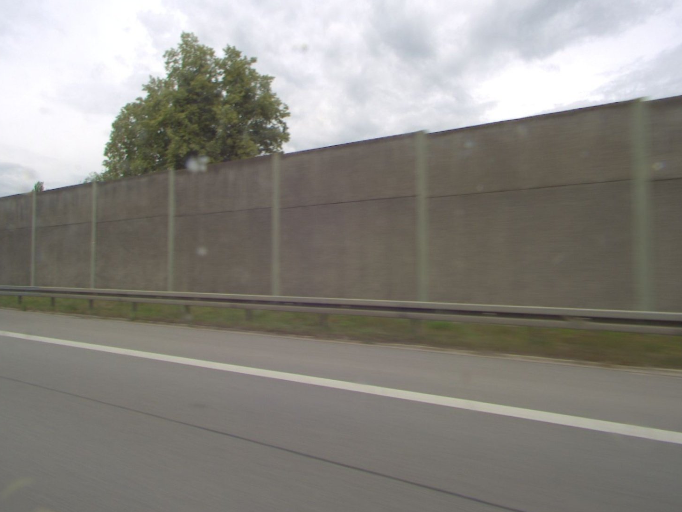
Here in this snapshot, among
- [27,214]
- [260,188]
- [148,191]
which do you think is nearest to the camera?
[260,188]

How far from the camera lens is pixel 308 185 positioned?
38.5 feet

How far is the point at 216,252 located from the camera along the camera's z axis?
1311cm

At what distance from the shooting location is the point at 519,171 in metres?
9.49

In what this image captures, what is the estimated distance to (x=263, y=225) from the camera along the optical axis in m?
12.4

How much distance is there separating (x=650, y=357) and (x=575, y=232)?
9.05 feet

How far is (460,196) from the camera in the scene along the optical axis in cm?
1001

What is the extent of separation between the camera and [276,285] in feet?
39.6

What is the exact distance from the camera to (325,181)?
1155 cm

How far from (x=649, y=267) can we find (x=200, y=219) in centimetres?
1084

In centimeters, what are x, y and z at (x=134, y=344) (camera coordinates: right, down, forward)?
(-373, 154, 802)

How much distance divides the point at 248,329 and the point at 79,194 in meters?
10.6

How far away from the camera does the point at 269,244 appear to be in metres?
12.2

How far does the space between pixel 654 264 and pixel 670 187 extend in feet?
4.28

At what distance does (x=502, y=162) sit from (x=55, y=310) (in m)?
13.1

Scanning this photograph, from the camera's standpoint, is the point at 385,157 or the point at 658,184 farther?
the point at 385,157

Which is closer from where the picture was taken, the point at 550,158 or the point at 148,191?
the point at 550,158

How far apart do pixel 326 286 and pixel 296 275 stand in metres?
0.92

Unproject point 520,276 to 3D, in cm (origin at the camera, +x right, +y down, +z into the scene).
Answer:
(354, 40, 940)

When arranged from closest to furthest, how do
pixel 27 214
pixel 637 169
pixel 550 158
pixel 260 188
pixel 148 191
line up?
pixel 637 169 → pixel 550 158 → pixel 260 188 → pixel 148 191 → pixel 27 214

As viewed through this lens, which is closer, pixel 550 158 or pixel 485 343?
pixel 485 343

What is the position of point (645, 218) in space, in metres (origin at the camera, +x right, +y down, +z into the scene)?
(5.36, -0.64, 8.53)

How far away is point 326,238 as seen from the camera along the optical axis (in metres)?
11.4
